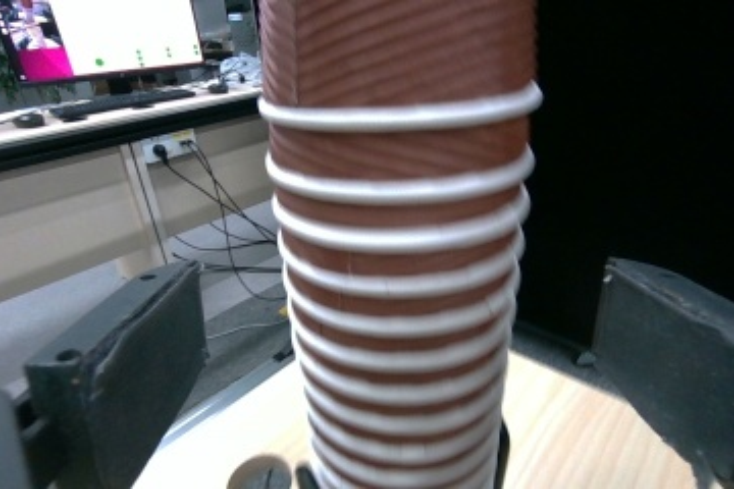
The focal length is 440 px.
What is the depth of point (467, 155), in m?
0.114
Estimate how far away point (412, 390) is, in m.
0.142
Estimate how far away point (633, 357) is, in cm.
8.3
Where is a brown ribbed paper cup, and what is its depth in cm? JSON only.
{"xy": [402, 96], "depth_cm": 10.7}
